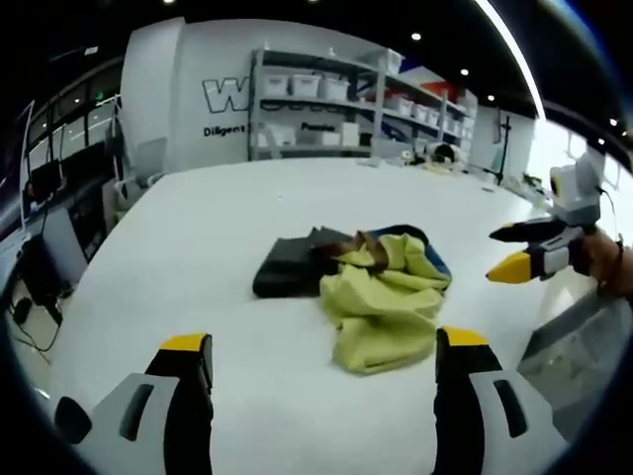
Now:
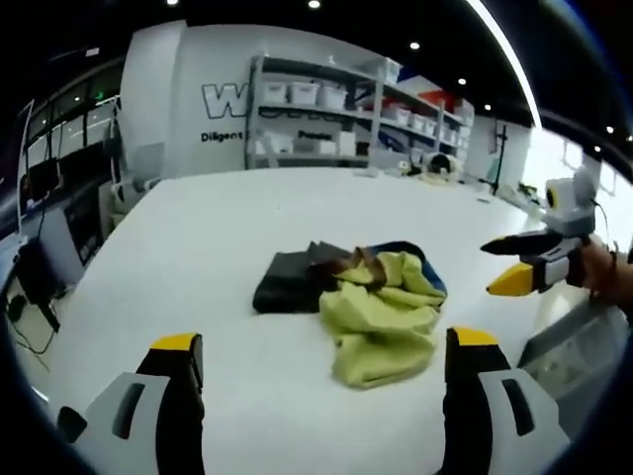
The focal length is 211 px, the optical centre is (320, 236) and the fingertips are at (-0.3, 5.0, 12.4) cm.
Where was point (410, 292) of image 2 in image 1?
[413, 275]
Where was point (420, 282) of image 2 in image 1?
[424, 265]
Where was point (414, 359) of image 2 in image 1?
[418, 344]
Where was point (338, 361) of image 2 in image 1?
[339, 346]
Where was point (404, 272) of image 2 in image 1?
[406, 255]
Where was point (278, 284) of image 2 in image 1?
[278, 269]
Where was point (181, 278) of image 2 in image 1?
[183, 268]
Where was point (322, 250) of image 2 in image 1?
[324, 235]
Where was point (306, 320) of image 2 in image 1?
[306, 304]
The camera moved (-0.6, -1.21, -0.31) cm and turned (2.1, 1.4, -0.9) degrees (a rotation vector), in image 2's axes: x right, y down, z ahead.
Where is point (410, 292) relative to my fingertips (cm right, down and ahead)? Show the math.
In image 1: (413, 275)
Lens distortion: small
With the camera's turn undone = (413, 275) rotated by (-2.1, -1.4, 0.9) degrees = (407, 284)
Disparity in y = 284 - 292 = -8 px, too small to triangulate
Depth by eye ≈ 25.2 cm
Right of the camera ≈ 11.8 cm
Down from the camera ≈ 7.3 cm
From the fingertips = (right, down, depth) - fingertips = (11.8, 7.3, 25.2) - (-0.3, 5.0, 12.4) = (12.1, 2.3, 12.8) cm
Between the fingers? no
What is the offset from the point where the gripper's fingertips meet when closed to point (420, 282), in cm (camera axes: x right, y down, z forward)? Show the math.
In image 1: (424, 265)
Lens distortion: small
With the camera's turn undone = (424, 265) rotated by (-2.1, -1.4, 0.9) degrees = (418, 274)
Disparity in y = 274 - 282 = -8 px, too small to triangulate
Depth by eye ≈ 24.4 cm
Right of the camera ≈ 12.8 cm
Down from the camera ≈ 5.8 cm
From the fingertips = (right, down, depth) - fingertips = (12.8, 5.8, 24.4) - (-0.3, 5.0, 12.4) = (13.1, 0.8, 12.0) cm
Between the fingers? no
